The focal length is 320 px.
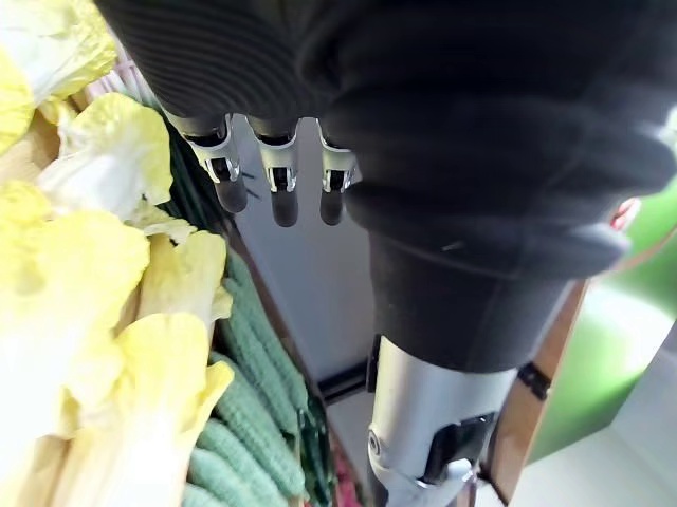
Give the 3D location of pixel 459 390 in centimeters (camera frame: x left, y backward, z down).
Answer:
(-2.9, -8.4, 3.3)

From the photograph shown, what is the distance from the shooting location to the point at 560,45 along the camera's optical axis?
4.8 centimetres

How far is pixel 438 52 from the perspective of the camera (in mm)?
52

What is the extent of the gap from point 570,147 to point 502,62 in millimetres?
17

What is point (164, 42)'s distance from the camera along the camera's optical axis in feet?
0.227

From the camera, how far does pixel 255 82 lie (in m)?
0.077

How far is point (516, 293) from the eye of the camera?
63mm

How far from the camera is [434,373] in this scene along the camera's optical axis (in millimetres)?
82

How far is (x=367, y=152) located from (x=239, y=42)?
0.035 metres

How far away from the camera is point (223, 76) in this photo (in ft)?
0.254

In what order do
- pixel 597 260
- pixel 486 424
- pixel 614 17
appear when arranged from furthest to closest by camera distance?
pixel 486 424, pixel 597 260, pixel 614 17

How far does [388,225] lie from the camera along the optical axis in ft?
0.210

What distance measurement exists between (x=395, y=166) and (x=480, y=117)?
0.017m

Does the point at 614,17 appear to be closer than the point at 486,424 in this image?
Yes

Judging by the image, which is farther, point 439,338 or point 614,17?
point 439,338

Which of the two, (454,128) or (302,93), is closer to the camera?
(454,128)

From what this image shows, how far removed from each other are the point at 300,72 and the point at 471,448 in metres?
0.114

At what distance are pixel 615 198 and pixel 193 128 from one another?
0.402 feet

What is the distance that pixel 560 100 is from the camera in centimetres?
5.0

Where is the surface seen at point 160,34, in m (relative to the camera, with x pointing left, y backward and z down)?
(0.040, -0.067, -0.049)

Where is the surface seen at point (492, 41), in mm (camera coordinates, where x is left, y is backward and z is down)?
(-22, -49, -34)

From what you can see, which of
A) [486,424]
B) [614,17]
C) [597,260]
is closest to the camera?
[614,17]

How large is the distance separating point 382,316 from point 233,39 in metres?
0.070
